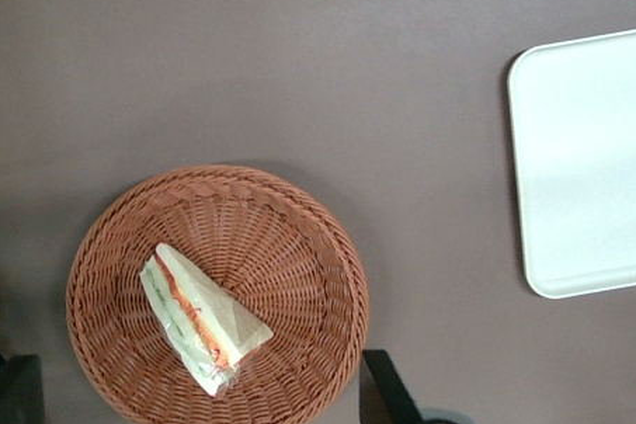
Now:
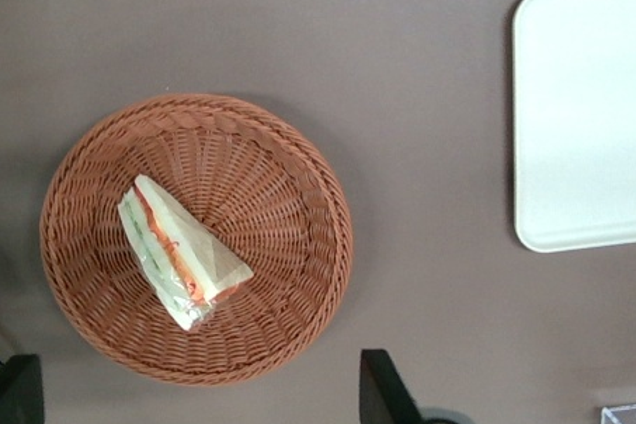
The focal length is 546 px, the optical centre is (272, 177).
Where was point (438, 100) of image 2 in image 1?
[442, 157]
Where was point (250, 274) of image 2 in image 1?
[270, 334]
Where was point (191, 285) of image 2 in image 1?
[215, 351]
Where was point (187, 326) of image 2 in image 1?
[212, 391]
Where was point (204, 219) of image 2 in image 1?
[223, 283]
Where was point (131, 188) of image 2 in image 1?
[152, 256]
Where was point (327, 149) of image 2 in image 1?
[339, 209]
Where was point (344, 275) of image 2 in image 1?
[362, 332]
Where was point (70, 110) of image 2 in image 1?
[92, 183]
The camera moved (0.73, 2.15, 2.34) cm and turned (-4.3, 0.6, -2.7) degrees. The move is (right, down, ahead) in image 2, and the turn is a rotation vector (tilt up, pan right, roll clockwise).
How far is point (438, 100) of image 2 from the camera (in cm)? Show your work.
Match in image 1: (442, 157)
Lens distortion: small
Corrected for the turn = (442, 157) rotated by (4.3, -0.6, 2.7) degrees = (438, 124)
Parallax in y = 124 - 100 = 24 px
Pixels from centre = 124 - 177 = -53 px
Depth = (focal length * move down - pixels from centre * move ahead) / parallax = (546 * 2.15 - (-53) * 2.34) / 24 = (1173.9 - (-124.02)) / 24 = 1297.92 / 24 = 54.1 cm
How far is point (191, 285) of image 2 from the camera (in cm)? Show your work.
Match in image 1: (215, 351)
Lens distortion: small
Corrected for the turn = (215, 351) rotated by (4.3, -0.6, 2.7) degrees = (203, 304)
Parallax in y = 304 - 285 = 19 px
Pixels from centre = 304 - 177 = 127 px
Depth = (focal length * move down - pixels from centre * move ahead) / parallax = (546 * 2.15 - 127 * 2.34) / 19 = (1173.9 - 297.18) / 19 = 876.72 / 19 = 46.1 cm
